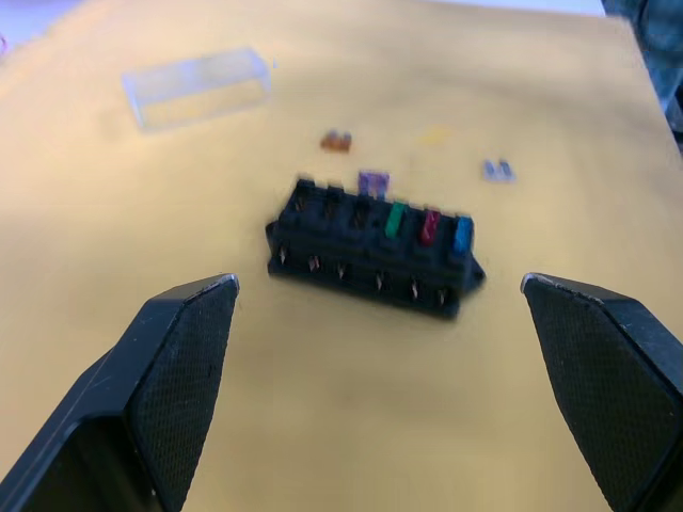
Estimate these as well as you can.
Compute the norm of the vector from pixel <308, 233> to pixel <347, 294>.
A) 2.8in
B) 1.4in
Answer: B)
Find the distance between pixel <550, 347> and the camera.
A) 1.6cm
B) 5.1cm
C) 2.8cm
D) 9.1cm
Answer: D)
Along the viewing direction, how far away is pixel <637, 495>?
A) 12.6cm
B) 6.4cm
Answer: B)
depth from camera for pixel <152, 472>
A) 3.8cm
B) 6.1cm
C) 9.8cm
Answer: B)
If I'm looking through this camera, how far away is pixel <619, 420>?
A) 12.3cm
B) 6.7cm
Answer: B)
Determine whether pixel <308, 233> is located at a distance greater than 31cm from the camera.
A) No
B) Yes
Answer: A)
